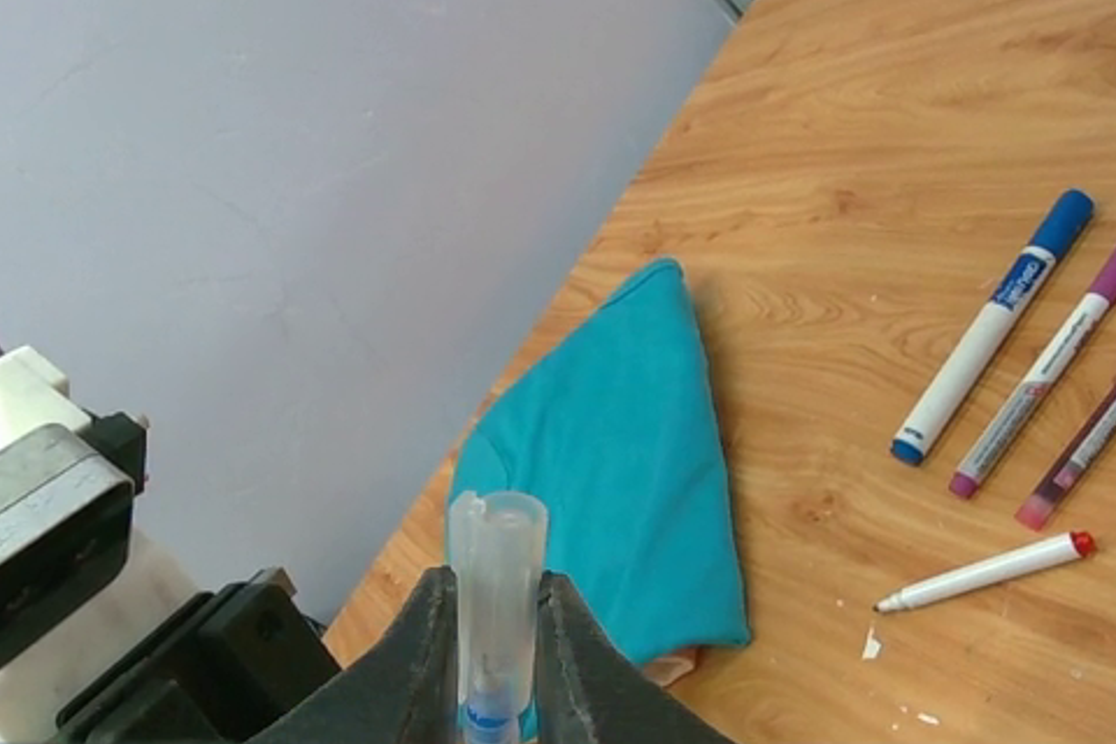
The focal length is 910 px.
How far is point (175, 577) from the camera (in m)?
0.234
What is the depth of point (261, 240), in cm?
75.3
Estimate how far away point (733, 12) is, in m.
0.871
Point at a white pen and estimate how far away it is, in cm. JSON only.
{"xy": [1075, 545], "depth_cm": 32.6}
